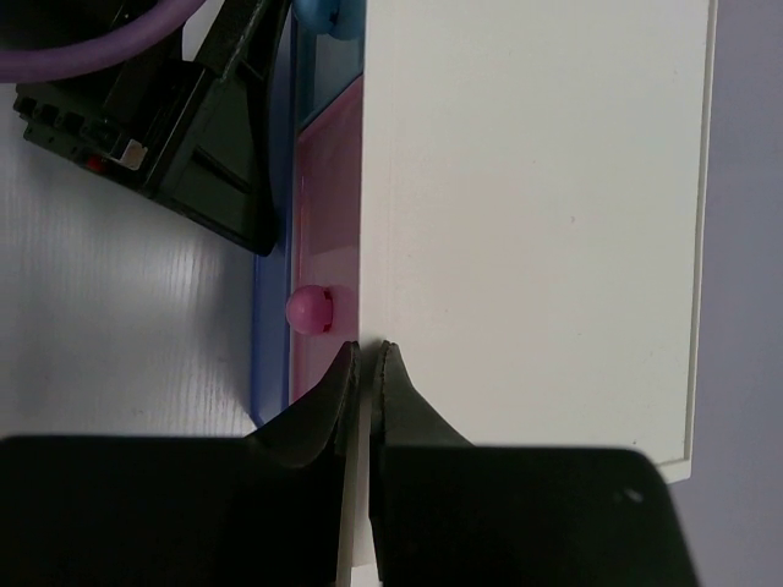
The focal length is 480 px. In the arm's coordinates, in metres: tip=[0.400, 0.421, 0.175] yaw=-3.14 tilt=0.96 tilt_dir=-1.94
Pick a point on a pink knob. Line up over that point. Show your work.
Pink knob: pixel (308, 308)
Going straight down, the gripper lands at: (327, 341)
Offset right in the image ~ -0.011 m
Offset up in the image ~ 0.013 m
Image right, in the arm's axes = (cos(yaw), sin(yaw)) = (cos(-3.14), sin(-3.14)) = (-1.000, -0.002)
Image up, in the arm's axes = (-sin(yaw), cos(yaw)) = (0.002, -1.000)
Move = offset right * image right + offset up * image up = -0.011 * (-1.000, -0.002) + 0.013 * (0.002, -1.000) = (0.011, -0.013) m
New position = tip + move = (0.400, 0.421) + (0.011, -0.013) = (0.411, 0.408) m
Length of the move = sqrt(0.011**2 + (-0.013)**2) = 0.017 m
Lined up to begin with (within 0.02 m)? 0.017 < 0.02, so yes
